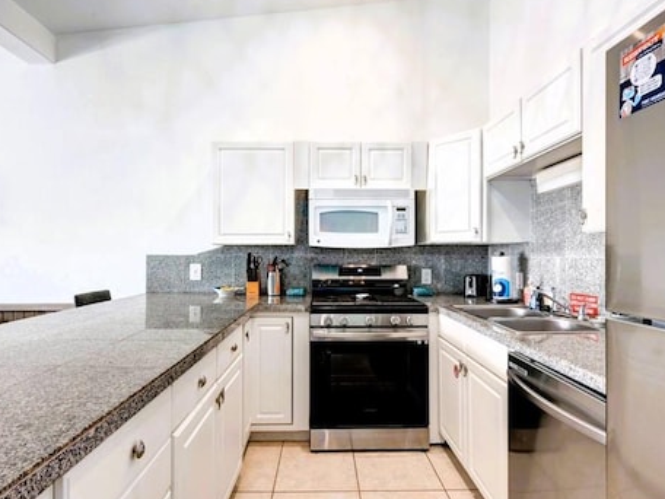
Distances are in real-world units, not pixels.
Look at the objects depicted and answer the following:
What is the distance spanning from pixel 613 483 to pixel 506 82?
8.76 feet

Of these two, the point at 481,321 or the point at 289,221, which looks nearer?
the point at 481,321

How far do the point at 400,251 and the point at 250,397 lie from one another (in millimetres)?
1542

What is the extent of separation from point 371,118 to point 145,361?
2595 mm

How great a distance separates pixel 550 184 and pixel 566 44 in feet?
2.49

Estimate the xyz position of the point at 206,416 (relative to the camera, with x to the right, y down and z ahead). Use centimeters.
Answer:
(-46, 61, 144)

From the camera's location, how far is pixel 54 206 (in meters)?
3.11

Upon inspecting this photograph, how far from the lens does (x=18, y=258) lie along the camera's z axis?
309cm

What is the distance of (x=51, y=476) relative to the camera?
1.87 ft

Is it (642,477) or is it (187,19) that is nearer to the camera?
(642,477)

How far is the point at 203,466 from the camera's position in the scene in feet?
4.54

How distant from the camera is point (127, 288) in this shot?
10.2 feet

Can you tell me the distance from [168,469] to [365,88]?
2870 mm

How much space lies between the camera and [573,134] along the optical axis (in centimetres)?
168

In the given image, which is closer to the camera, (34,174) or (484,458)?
(484,458)

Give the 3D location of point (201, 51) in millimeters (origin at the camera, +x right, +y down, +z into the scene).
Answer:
(-1017, -1524, 3168)

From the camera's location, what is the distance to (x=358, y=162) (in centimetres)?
281

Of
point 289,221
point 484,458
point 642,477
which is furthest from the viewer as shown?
point 289,221

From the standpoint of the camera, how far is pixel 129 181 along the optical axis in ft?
10.3

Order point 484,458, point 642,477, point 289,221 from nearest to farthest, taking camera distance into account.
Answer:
point 642,477, point 484,458, point 289,221

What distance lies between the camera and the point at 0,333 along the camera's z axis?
1.40m

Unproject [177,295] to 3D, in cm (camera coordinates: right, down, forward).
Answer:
(-116, 34, 295)

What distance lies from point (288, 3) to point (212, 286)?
218 centimetres
